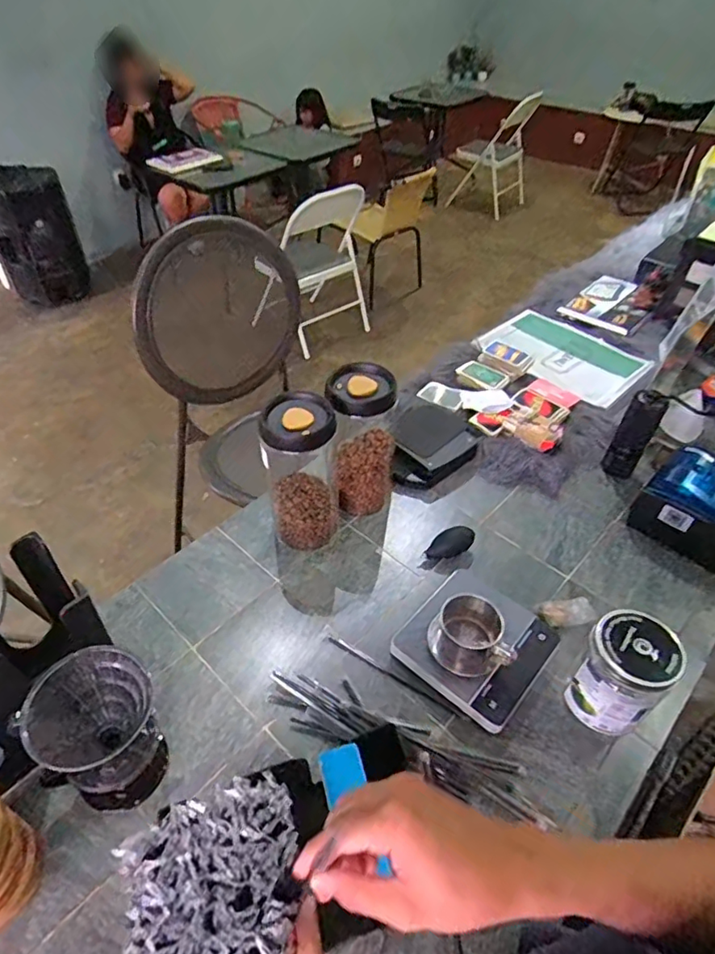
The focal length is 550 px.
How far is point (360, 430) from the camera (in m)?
0.784
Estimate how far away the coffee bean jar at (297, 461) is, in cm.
78.0
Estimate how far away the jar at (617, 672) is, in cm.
62.1
